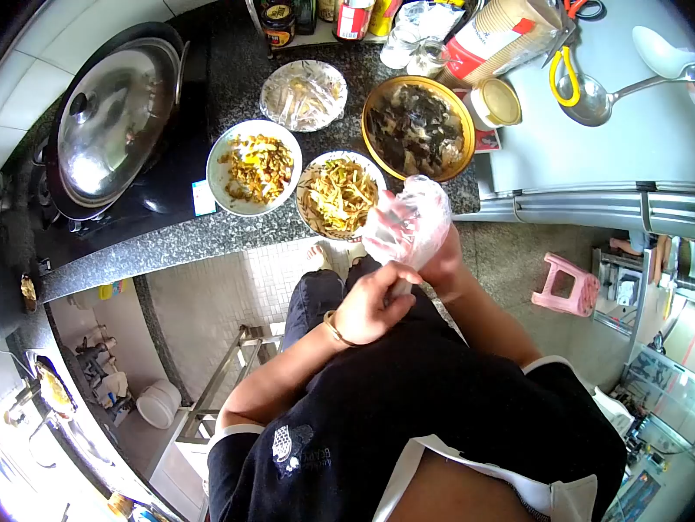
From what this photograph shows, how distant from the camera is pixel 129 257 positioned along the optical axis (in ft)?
1.54

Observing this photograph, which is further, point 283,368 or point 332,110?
point 332,110

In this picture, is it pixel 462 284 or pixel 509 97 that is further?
pixel 509 97

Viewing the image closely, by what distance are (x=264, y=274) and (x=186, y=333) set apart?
580 mm

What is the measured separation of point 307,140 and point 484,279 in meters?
1.30

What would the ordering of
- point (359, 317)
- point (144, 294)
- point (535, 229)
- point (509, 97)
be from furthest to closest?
point (535, 229) > point (144, 294) > point (509, 97) > point (359, 317)

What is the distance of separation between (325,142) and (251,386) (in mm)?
435

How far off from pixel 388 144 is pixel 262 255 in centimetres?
97.3

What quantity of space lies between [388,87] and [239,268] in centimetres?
109.3

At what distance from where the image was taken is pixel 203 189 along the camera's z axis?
461 mm

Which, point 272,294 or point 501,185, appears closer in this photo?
point 501,185

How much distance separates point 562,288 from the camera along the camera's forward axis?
142.9 cm

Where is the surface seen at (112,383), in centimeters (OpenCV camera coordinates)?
(-117.3, 59.0, 83.3)

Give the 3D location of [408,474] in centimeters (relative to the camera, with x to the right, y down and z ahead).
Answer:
(4.3, 15.0, 14.2)

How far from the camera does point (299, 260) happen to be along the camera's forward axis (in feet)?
4.17

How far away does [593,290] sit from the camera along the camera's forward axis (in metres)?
1.15

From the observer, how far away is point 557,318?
1436 mm

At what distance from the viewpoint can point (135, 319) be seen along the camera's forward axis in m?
1.13

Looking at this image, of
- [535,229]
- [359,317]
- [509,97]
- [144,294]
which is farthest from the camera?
[535,229]

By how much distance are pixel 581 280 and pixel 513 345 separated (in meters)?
1.52

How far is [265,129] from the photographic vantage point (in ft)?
1.48

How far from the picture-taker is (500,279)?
1.42m

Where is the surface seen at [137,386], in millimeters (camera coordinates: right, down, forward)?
(-1257, 730, 1094)
